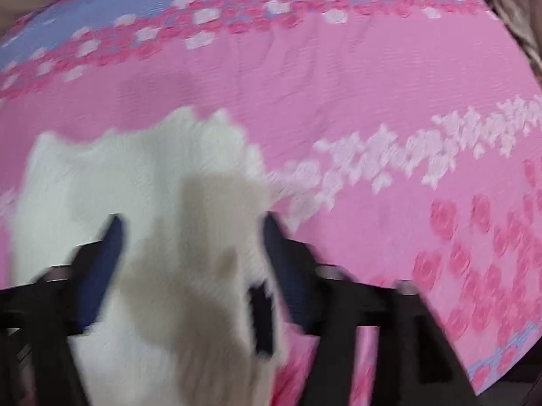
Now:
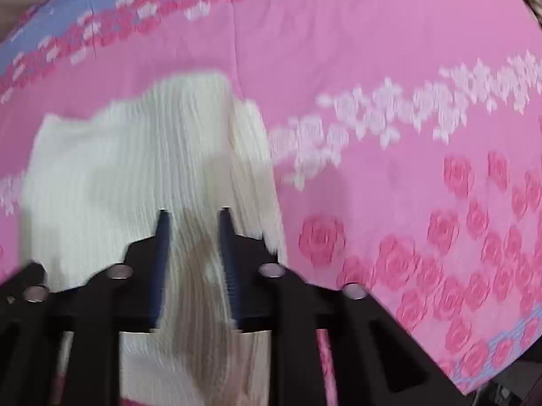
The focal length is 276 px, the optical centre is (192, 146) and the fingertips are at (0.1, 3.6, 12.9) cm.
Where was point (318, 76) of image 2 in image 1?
[317, 118]
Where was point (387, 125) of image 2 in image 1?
[380, 171]
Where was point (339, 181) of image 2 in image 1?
[332, 224]
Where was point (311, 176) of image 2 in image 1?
[305, 218]
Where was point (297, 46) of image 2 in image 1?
[298, 85]
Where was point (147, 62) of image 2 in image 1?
[144, 88]
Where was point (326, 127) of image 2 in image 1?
[322, 171]
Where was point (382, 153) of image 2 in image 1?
[374, 198]
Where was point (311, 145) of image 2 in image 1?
[307, 189]
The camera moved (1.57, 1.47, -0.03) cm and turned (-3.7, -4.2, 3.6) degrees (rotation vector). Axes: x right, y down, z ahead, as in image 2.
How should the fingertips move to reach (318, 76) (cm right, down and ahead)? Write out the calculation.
In image 1: (317, 118)
Lens distortion: too large to triangulate
Depth ≈ 22.1 cm
Right of the camera ≈ 11.2 cm
Down from the camera ≈ -6.3 cm
Offset = (right, down, depth) − fingertips = (11.2, -6.3, 22.1) − (0.1, 3.6, 12.9) = (11.1, -9.9, 9.2) cm
Between the fingers? no
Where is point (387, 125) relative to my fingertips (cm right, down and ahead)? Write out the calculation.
In image 1: (380, 171)
Lens distortion: noticeable, but triangulation still works here
Without the rotation = (380, 171) rotated by (3.7, 4.2, -3.6) degrees = (411, 141)
Parallax in x = 411 − 387 = 24 px
Pixels from centre = 411 − 192 = 219 px
Depth = (focal length × move right − pixels from centre × move ahead) / parallax = (276 × 1.57 − 219 × (-0.03)) / 24 = (433.32 − (-6.57)) / 24 = 439.89 / 24 = 18.3 cm
Right of the camera ≈ 15.9 cm
Down from the camera ≈ -1.8 cm
Offset = (right, down, depth) − fingertips = (15.9, -1.8, 18.3) − (0.1, 3.6, 12.9) = (15.8, -5.4, 5.4) cm
Between the fingers? no
